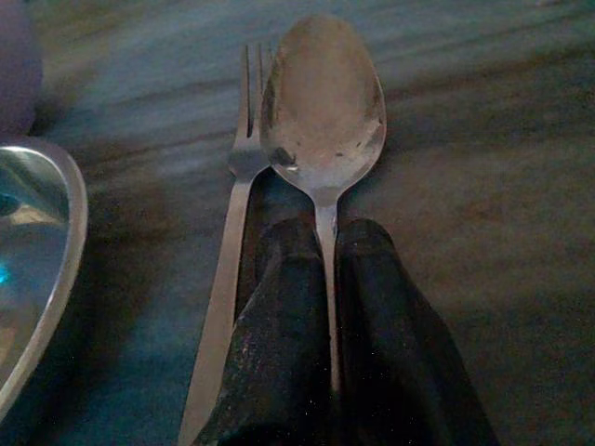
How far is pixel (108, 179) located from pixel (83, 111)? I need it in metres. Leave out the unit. 0.068
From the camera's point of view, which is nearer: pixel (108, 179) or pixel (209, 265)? pixel (209, 265)
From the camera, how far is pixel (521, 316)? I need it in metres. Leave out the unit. 0.085
